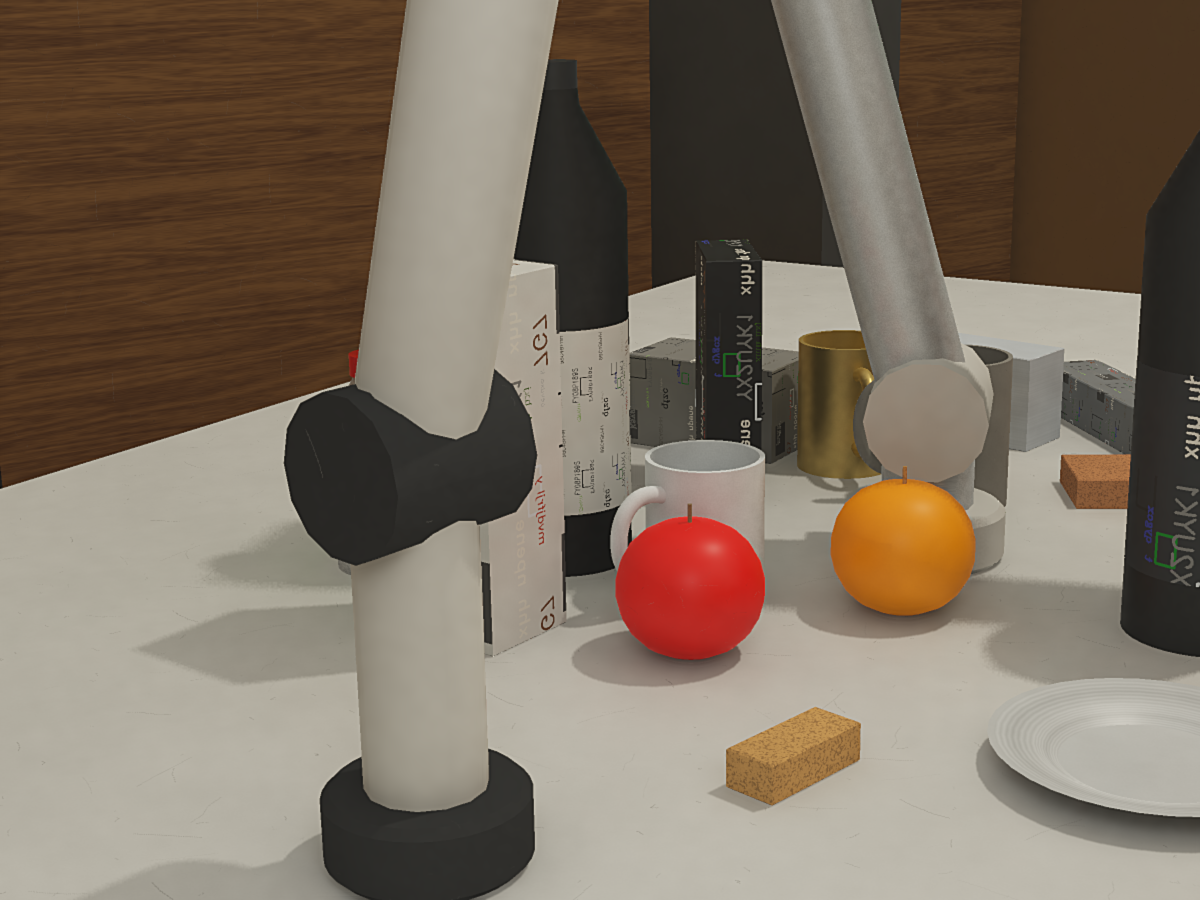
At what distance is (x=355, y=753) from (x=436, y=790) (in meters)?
0.15

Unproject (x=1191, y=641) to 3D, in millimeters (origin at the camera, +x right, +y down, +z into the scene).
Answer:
(320, 104, 975)

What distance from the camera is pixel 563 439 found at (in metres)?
1.09

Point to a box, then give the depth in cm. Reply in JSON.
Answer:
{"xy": [728, 341], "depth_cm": 121.8}

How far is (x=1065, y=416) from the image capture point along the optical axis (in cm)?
145.6

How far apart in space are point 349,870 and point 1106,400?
2.740ft

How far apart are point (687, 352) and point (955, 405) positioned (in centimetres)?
35.4

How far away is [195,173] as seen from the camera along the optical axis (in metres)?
3.76

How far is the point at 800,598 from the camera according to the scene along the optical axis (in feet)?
3.52

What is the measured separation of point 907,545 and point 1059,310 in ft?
3.14

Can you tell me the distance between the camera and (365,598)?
0.72 metres

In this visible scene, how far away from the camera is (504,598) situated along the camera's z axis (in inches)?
39.11

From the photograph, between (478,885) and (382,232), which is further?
(478,885)

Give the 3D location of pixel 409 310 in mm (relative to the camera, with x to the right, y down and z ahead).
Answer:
(-71, -52, 673)

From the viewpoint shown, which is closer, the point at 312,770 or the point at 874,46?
the point at 312,770

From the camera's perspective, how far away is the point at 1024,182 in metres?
5.12

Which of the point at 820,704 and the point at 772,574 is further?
the point at 772,574

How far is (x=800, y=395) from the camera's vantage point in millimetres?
1322
